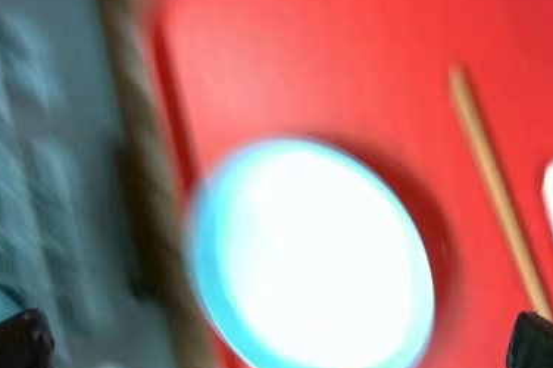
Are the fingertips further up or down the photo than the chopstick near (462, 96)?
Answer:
Down.
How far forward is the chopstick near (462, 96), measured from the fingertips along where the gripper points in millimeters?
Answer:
194 mm.
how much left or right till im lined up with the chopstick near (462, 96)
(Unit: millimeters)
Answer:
105 mm to the right.
